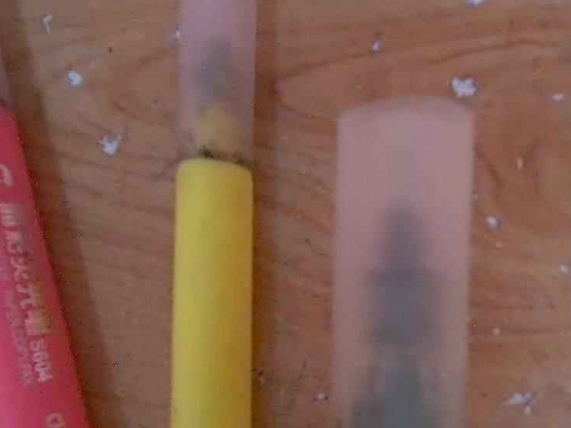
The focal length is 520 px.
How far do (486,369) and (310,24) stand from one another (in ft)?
0.260

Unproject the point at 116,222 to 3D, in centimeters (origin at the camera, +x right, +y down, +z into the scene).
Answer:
(-3.6, 0.3, 12.6)

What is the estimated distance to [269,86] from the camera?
12.1 centimetres

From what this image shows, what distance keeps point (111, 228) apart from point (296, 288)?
0.147 ft

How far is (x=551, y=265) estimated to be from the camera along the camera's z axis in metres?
0.096

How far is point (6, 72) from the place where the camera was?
0.140m

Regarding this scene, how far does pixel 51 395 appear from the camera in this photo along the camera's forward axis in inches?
4.36

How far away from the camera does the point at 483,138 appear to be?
10.5 centimetres

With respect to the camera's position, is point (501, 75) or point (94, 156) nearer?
point (501, 75)

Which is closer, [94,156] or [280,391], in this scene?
[280,391]

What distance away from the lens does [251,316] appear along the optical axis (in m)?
0.112

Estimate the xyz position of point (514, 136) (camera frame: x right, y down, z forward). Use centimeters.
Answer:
(4.7, -1.5, 10.3)

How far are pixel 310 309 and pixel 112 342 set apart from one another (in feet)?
0.148

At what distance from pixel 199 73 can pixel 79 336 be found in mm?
60

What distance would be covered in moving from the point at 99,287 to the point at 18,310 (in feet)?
0.051

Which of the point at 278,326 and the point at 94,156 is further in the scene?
the point at 94,156

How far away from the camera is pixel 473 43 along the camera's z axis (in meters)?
0.110

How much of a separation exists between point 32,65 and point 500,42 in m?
0.107

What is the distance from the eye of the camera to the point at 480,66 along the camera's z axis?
108 mm

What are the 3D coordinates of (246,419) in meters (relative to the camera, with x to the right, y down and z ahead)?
(-0.007, 0.039, 0.102)

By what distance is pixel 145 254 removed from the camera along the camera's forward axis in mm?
122
